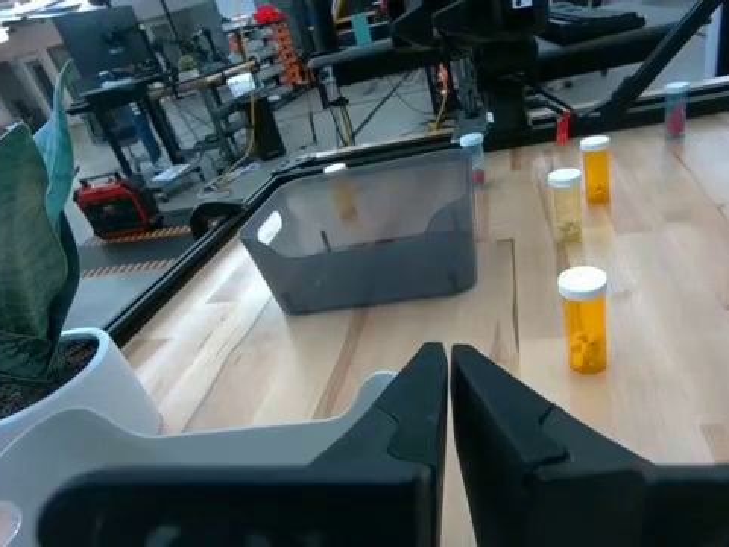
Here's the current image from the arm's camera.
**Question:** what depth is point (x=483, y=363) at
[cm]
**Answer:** 9.1 cm.

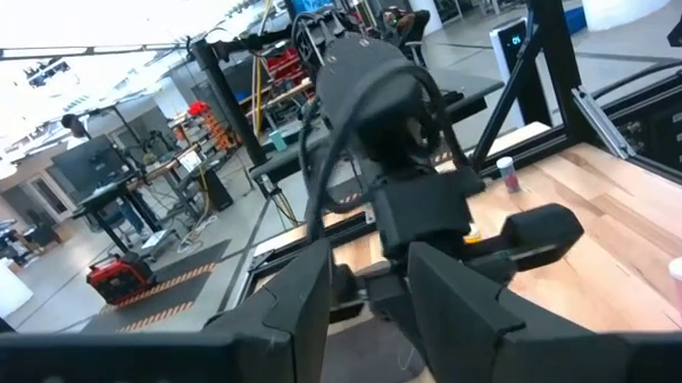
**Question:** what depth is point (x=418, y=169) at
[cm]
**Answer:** 23.9 cm.

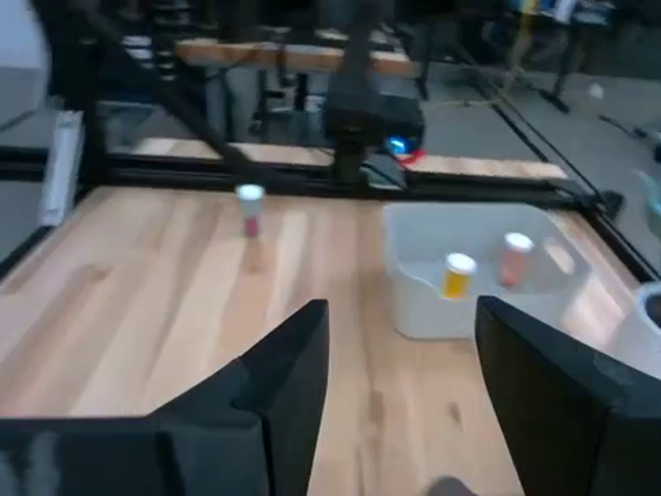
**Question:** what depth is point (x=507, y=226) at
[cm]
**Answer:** 51.6 cm.

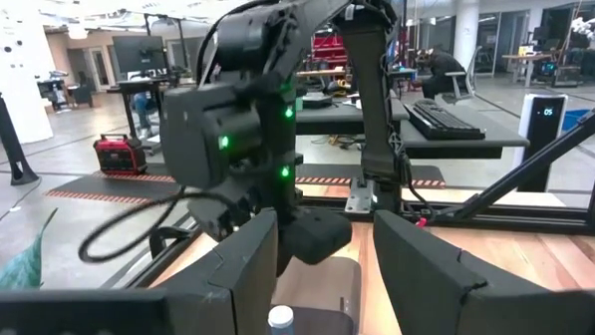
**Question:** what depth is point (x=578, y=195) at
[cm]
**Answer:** 239.1 cm.

